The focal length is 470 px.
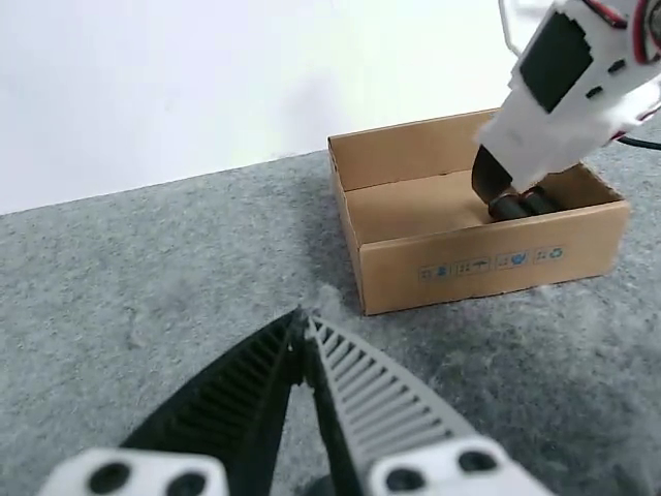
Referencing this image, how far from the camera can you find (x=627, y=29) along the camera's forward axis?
161 mm

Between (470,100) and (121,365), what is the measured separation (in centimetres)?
39.2

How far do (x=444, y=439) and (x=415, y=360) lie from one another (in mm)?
167

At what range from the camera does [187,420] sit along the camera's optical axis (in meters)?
0.09

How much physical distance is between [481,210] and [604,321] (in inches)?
4.76

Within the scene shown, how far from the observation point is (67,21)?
1.201 ft

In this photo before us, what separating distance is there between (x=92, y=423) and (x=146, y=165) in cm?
26.5

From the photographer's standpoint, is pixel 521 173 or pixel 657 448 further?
pixel 521 173

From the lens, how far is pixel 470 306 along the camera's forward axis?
0.28m

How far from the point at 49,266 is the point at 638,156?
18.97 inches

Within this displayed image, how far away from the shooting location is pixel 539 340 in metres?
0.25

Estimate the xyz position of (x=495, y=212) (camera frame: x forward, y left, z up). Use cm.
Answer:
(32.8, -11.5, 2.6)

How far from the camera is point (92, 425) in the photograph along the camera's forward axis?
245mm

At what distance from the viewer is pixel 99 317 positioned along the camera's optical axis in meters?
0.31

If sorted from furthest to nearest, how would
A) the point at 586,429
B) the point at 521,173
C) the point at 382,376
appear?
the point at 521,173 → the point at 586,429 → the point at 382,376

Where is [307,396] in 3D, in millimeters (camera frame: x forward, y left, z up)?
(240, 12, -76)

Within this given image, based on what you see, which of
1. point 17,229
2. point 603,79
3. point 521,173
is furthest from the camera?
point 17,229

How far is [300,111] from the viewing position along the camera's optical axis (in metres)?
0.44

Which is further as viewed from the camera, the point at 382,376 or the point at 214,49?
the point at 214,49

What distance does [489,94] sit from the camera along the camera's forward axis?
0.47 m

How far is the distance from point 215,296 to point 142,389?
76 mm

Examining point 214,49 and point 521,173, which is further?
point 214,49

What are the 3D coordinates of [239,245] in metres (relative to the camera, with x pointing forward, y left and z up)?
(0.356, 0.070, 0.003)
